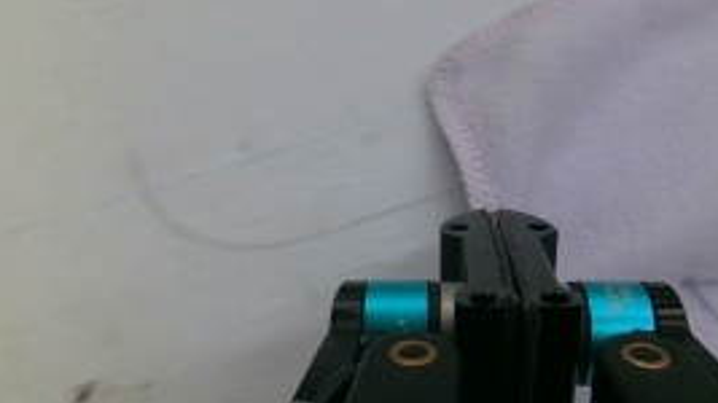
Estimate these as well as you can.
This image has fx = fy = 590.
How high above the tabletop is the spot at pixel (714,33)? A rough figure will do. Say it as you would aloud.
Zero centimetres

